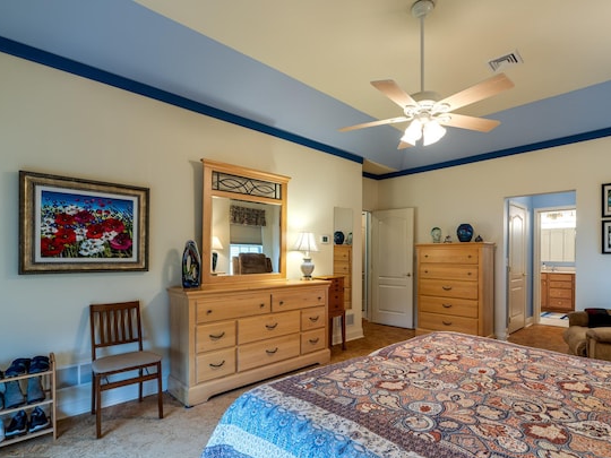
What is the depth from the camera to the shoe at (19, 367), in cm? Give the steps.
Opposite edges: (5, 371), (29, 368)
Actual span across the view ≈ 16.1 cm
Apparent span = √((29 − 5)² + (371 − 368)²) = 24 px
Focal length ≈ 330 px
Depth = focal length × actual span ÷ apparent span = 330 × 16.1 ÷ 24 = 221.4 cm
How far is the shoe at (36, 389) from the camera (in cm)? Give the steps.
Opposite edges: (35, 377), (35, 402)
Actual span across the view ≈ 17.2 cm
Apparent span = 402 − 377 = 25 px
Depth = focal length × actual span ÷ apparent span = 330 × 17.2 ÷ 25 = 227.0 cm
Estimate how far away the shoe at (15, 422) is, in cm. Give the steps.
Opposite edges: (19, 411), (19, 435)
Actual span across the view ≈ 15.9 cm
Apparent span = 435 − 411 = 24 px
Depth = focal length × actual span ÷ apparent span = 330 × 15.9 ÷ 24 = 218.6 cm
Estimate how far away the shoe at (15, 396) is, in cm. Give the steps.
Opposite edges: (14, 380), (14, 407)
Actual span across the view ≈ 17.6 cm
Apparent span = 407 − 380 = 27 px
Depth = focal length × actual span ÷ apparent span = 330 × 17.6 ÷ 27 = 215.1 cm
